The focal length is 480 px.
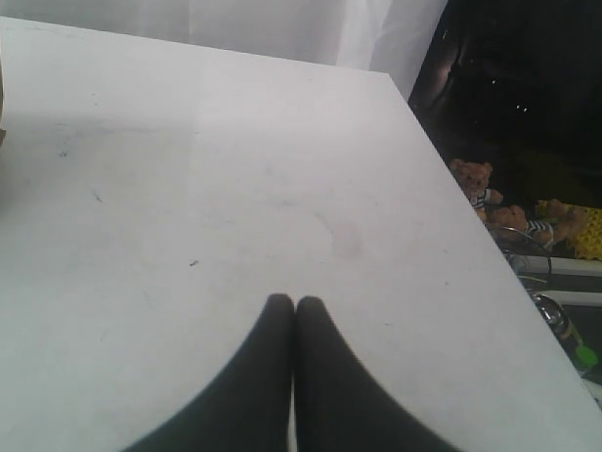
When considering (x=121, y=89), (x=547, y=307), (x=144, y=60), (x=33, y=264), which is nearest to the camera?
(x=33, y=264)

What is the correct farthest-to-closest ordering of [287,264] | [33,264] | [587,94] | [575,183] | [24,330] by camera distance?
[587,94] → [575,183] → [287,264] → [33,264] → [24,330]

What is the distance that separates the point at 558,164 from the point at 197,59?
194.7 cm

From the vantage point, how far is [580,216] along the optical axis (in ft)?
5.242

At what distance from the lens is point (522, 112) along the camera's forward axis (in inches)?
99.08

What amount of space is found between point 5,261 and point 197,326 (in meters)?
0.134

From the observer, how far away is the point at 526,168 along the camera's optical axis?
2.020 meters

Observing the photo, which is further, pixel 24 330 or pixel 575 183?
pixel 575 183

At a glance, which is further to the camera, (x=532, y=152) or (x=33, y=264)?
(x=532, y=152)

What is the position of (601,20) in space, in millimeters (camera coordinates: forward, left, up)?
(2229, -1399, 959)

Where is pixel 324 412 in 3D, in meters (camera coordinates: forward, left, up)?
(0.072, -0.003, -0.027)

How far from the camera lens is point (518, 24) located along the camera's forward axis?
2.341m

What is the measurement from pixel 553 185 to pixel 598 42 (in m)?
0.871

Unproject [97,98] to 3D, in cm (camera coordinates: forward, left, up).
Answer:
(50.7, 21.6, 13.6)

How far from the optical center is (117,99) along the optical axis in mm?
514

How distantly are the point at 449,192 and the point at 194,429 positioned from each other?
1.507 ft

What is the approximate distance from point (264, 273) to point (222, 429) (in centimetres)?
28.6

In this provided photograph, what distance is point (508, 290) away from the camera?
0.387m

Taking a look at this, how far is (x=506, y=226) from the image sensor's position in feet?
5.115

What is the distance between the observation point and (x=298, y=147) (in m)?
0.505

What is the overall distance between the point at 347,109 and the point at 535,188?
1537 mm

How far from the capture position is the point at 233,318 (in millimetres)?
314

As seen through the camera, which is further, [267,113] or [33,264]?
[267,113]
